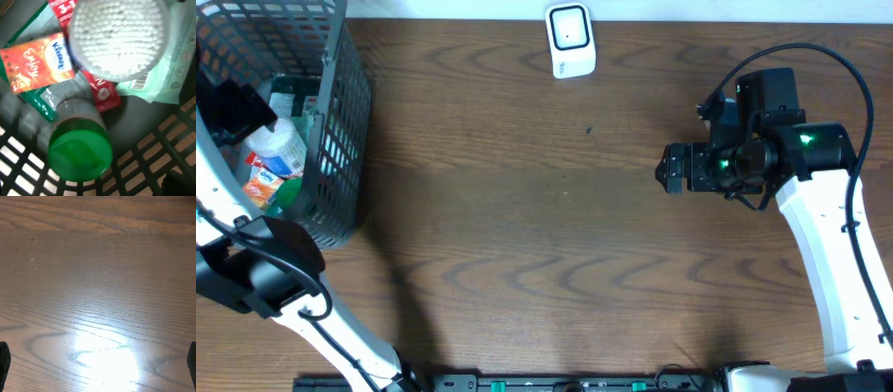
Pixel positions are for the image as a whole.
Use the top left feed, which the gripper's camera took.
Query: Checking: how far is the green cap located at (79, 153) from my camera right now? Answer in a sentence.
Result: The green cap located at (79, 153) sits about 21 centimeters away.
Query: Which is the more distant of the white round-lidded tub located at (119, 35) and the pale green pack located at (166, 70)? Answer in a sentence.
Result: That would be the pale green pack.
Query: Exceeds 2.6 centimeters in width: the orange Kleenex pack located at (36, 60)?
Result: Yes.
